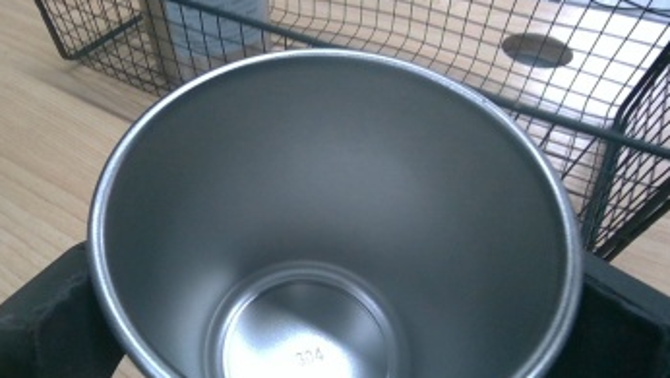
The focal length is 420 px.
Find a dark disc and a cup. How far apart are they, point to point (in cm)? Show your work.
Dark disc: at (537, 49), depth ≈ 31.9 cm
Cup: at (337, 235), depth ≈ 12.5 cm
Gap in the image plane ≈ 22.5 cm
Depth gap = 31.9 - 12.5 = 19.4 cm
Distance = √(gap in the image plane² + depth gap²) = √(22.5² + 19.4²) = 29.7 cm
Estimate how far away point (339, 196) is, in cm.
11.6
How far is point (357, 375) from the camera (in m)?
0.115
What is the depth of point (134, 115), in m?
0.289
